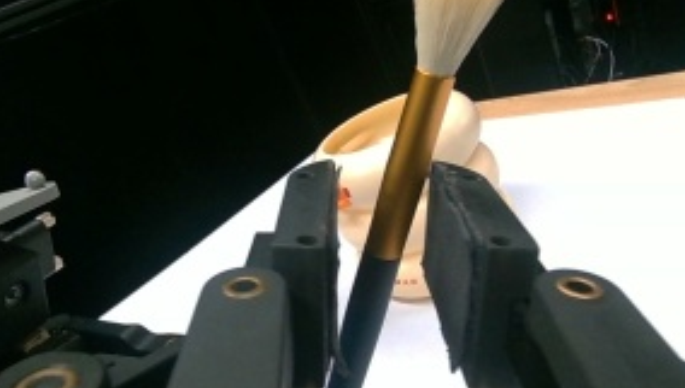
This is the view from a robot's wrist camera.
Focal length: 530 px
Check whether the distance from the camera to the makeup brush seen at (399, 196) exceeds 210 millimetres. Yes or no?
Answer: No.
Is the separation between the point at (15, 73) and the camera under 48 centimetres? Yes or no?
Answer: No.
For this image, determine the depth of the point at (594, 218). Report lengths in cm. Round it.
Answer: That's 30 centimetres.
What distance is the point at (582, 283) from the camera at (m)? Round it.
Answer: About 0.07 metres.
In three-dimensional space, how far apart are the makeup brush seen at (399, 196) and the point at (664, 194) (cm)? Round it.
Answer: It comes to 26 centimetres.
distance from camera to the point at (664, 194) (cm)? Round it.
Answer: Close to 29 centimetres.
